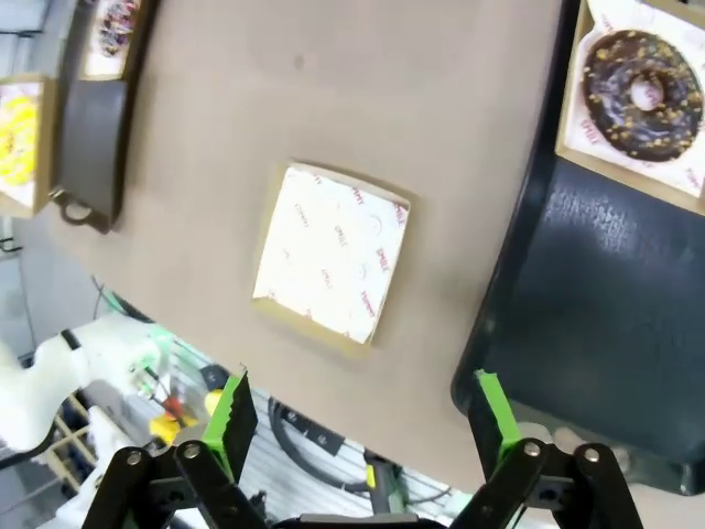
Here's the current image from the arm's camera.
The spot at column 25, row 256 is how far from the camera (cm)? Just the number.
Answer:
271.5
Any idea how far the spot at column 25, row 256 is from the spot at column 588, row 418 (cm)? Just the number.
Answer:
398.7
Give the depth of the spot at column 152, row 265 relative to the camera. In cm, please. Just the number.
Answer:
49.2
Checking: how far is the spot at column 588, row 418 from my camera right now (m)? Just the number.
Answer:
0.287
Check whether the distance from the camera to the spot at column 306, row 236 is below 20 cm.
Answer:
no
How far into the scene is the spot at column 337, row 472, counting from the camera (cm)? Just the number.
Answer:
62.4
